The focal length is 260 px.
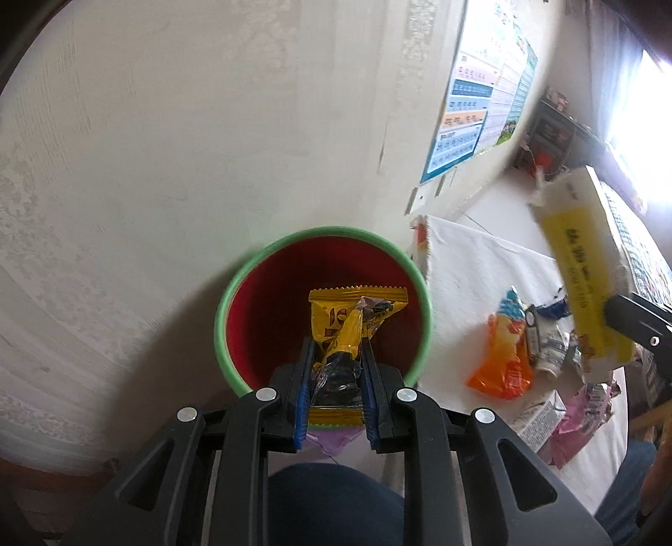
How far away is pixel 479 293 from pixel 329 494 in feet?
1.044

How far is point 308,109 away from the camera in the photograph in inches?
9.32

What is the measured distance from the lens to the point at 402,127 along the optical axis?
0.376 metres

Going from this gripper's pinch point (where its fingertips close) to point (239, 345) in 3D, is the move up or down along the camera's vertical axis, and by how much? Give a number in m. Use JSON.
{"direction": "down", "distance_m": 0.042}

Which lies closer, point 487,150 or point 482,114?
point 482,114

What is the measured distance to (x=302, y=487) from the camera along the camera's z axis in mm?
162

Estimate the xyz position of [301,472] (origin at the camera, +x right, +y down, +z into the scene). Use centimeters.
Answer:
(-3.1, 16.7, 18.1)

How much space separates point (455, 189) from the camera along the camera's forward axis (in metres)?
0.842

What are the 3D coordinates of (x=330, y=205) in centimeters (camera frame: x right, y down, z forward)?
(-0.9, -12.0, 38.9)

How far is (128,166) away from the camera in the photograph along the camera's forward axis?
143 millimetres

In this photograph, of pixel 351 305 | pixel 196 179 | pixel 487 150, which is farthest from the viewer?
pixel 487 150

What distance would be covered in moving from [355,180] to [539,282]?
14.78 inches

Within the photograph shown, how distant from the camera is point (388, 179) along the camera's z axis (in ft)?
1.514

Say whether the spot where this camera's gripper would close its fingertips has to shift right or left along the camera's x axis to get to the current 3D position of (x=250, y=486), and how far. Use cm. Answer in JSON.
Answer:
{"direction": "left", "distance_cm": 1.9}

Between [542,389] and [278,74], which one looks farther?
[542,389]

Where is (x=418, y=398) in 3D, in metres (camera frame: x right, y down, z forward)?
(0.026, 0.037, 0.073)

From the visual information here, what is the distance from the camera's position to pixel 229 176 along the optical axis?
0.231 metres

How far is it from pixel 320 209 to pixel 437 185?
478 mm

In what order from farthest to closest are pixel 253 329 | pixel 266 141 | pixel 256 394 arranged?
pixel 253 329 > pixel 266 141 > pixel 256 394

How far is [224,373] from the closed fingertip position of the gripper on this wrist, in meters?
0.152

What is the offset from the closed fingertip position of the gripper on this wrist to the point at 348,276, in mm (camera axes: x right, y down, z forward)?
(18, -43, 246)

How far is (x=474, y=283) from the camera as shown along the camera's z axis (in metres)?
0.344

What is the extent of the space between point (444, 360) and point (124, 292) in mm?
367

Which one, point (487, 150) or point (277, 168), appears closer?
point (277, 168)

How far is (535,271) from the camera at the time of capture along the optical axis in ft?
1.220

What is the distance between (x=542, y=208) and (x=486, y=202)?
4.802 feet

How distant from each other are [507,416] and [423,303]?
18.4cm
